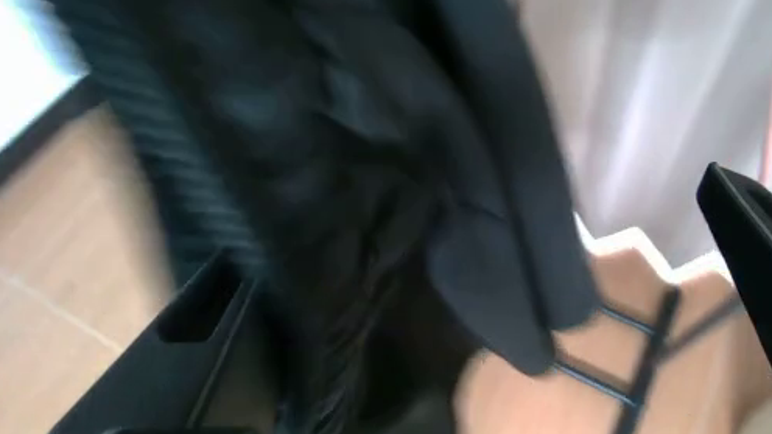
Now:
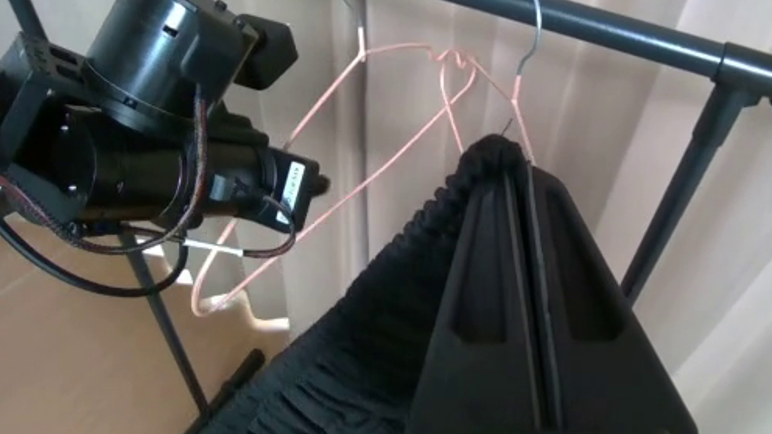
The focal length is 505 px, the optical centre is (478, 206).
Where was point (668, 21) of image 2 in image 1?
out of view
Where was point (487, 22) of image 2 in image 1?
out of view
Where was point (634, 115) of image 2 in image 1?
out of view
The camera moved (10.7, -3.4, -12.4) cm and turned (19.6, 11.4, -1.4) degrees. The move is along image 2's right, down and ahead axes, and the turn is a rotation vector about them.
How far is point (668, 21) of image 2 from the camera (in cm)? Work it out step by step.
Same point in image 1: out of view, so can't triangulate
Depth by eye: about 52.0 cm
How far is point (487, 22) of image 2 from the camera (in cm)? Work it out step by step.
Same point in image 1: out of view, so can't triangulate
Depth by eye: about 60.3 cm
